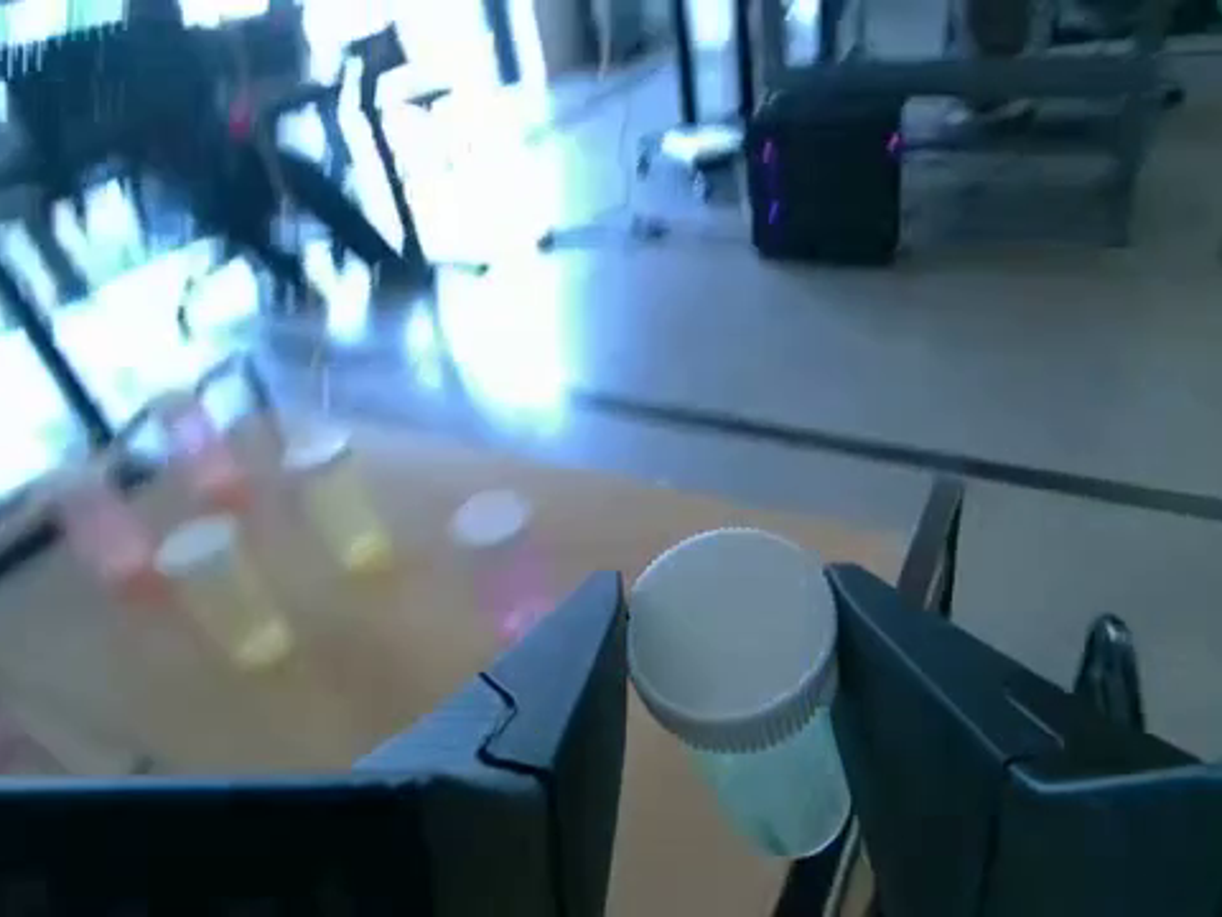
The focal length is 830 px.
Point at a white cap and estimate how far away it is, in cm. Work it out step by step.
Location: (729, 640)
Endpoints: (731, 531), (731, 750)
Apparent size = 750 - 531 = 219 px
Actual size: about 2.6 cm
Depth = focal length * actual size / apparent size = 830 * 2.6 / 219 = 9.9 cm
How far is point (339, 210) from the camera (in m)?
3.00
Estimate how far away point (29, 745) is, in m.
0.50
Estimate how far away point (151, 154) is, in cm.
203.5
